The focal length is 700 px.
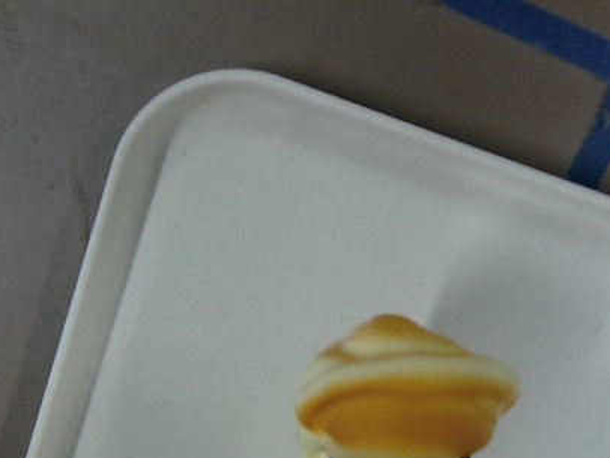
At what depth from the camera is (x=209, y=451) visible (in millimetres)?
213

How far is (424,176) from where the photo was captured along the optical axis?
19.6 cm

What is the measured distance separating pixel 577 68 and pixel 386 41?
0.178ft

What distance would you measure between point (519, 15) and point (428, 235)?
6.6 cm

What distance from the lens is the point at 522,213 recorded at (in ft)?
0.65

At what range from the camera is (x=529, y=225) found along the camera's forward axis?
0.648 feet

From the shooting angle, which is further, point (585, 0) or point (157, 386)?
point (157, 386)

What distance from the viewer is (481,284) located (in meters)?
0.20

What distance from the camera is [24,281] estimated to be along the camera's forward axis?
0.21 metres

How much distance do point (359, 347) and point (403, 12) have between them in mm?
98

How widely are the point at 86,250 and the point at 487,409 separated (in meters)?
0.12

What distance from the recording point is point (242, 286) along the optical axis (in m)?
0.20

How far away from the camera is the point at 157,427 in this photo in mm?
212

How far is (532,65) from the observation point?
192 millimetres

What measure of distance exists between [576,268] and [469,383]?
8.3cm

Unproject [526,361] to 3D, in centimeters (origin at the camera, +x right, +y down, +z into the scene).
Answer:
(6.6, 4.0, 20.6)

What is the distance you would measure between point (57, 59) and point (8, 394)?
0.10 metres

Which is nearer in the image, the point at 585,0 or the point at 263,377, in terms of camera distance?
the point at 585,0

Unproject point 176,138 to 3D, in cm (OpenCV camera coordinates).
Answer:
(-3.5, -2.5, 19.6)

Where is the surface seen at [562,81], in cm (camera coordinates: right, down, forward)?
(7.2, -4.1, 19.3)
